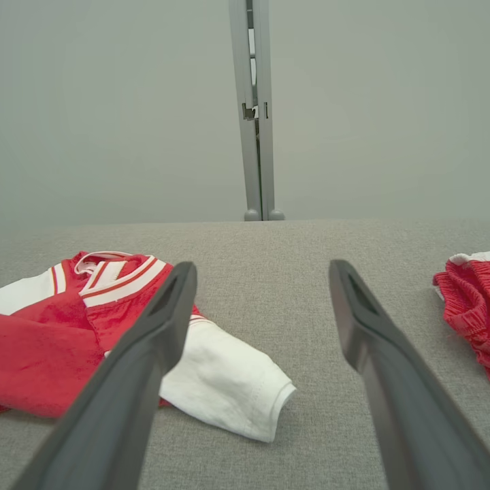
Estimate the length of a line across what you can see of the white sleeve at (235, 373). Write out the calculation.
Physical size: about 6.0 cm
Endpoints: (211, 423), (249, 345)
Size in the image = sqrt((249 - 211)^2 + (423 - 345)^2) = 87 px
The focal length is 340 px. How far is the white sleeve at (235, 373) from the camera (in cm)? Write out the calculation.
Depth = focal length * physical size / size in the image = 340 * 6.0 / 87 = 23.4 cm
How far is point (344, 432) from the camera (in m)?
0.23
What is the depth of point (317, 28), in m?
0.67
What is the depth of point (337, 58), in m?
0.69
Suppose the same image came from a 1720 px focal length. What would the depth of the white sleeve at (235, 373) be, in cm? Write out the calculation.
Depth = focal length * physical size / size in the image = 1720 * 6.0 / 87 = 118.6 cm
